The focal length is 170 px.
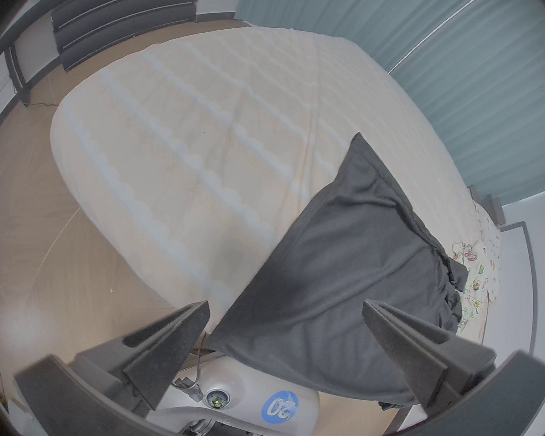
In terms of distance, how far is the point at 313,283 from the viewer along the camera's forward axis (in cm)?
17.7

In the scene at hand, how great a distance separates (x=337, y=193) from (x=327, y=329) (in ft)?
0.579

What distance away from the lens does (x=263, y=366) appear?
143mm

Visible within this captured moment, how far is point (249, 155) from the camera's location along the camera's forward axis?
20.1cm

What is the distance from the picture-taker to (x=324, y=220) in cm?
20.4

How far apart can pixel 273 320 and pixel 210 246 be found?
0.319 ft

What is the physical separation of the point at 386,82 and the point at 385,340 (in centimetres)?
104.4

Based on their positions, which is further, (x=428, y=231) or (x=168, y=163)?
(x=428, y=231)

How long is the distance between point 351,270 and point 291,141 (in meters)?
0.198

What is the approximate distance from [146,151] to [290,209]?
0.181 metres

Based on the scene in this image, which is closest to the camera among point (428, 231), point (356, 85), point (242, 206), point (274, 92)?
point (242, 206)

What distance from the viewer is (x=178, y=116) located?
0.180 metres

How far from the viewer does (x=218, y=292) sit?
0.500ft

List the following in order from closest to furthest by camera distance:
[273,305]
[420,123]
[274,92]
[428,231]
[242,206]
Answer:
[273,305] < [242,206] < [274,92] < [428,231] < [420,123]

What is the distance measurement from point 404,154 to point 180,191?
0.529m

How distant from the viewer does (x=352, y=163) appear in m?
0.252

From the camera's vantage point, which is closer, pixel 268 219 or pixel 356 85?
pixel 268 219

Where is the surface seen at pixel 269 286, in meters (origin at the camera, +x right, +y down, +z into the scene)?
(-0.003, 0.069, 0.162)

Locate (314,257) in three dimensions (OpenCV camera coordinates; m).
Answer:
(0.047, 0.045, 0.186)

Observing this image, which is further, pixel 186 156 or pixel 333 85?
pixel 333 85

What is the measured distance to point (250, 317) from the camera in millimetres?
150

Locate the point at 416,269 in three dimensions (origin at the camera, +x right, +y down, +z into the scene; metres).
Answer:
(0.281, 0.101, 0.254)

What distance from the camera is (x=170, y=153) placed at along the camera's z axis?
16.7 cm
